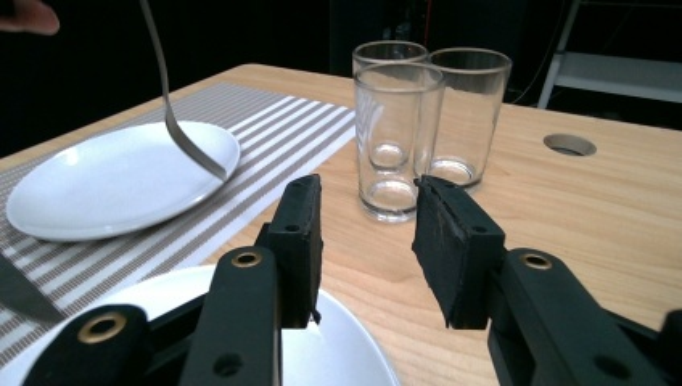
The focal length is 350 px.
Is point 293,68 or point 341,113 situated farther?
point 293,68

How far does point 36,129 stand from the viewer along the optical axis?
1035 millimetres

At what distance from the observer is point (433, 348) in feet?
0.637

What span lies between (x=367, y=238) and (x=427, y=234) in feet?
0.569

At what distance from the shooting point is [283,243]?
7.4 cm

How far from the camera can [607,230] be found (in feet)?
0.857

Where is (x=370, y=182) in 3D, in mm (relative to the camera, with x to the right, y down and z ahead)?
(24, -8, 269)

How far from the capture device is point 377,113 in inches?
9.06

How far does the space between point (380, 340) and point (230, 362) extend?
16.7 centimetres

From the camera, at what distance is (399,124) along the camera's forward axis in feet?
0.756

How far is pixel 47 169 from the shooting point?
13.53 inches

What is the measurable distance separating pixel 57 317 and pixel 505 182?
1.168 ft

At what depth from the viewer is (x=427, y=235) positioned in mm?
95

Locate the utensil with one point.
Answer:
[172,121]

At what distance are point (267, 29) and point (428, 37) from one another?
906mm

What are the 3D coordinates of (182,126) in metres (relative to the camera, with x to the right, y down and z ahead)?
(-0.185, -0.079, 0.410)

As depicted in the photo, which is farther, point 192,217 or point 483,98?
point 192,217

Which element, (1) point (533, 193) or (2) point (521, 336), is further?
(1) point (533, 193)
